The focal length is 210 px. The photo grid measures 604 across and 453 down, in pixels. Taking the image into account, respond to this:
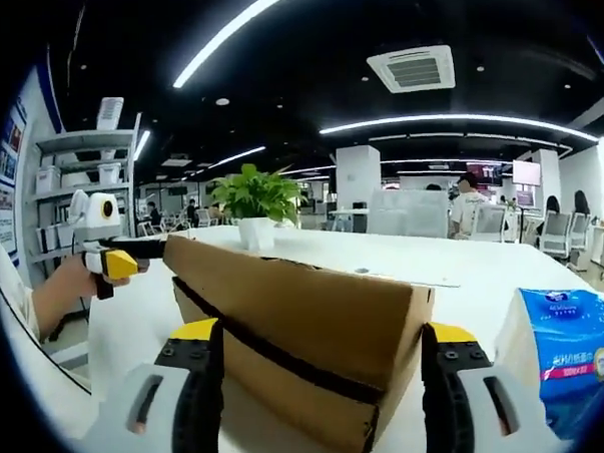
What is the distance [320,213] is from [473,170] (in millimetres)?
3924

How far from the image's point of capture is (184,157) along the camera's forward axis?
4702 mm

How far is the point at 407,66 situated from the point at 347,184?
4.058 meters

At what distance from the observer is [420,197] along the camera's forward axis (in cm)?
99.4

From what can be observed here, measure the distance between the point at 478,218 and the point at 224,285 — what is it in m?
2.455

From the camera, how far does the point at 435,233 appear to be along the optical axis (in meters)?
0.911

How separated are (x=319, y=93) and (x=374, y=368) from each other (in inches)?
135.13

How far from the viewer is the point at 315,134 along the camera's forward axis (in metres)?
4.453

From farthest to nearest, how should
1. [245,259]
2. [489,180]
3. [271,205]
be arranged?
[489,180], [271,205], [245,259]

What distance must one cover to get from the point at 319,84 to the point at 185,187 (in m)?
4.604

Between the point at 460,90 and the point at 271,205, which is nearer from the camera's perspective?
the point at 271,205

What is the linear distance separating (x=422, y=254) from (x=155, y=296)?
2.575 feet

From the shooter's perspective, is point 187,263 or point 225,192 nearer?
point 187,263

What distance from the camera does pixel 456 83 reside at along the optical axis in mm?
1841

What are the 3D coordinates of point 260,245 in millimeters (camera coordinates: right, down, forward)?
(-160, 72, 812)

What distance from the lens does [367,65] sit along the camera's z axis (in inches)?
77.60

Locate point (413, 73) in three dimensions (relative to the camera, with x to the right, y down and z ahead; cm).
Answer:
(127.2, -182.2, 173.9)

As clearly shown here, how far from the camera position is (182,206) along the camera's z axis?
17.348 ft

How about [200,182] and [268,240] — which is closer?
[268,240]

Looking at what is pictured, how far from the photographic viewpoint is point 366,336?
0.205 ft

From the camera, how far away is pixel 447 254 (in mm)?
597

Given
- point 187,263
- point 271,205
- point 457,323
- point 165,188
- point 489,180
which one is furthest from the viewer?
point 165,188

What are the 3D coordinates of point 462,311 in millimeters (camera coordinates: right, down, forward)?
(266, 143, 257)
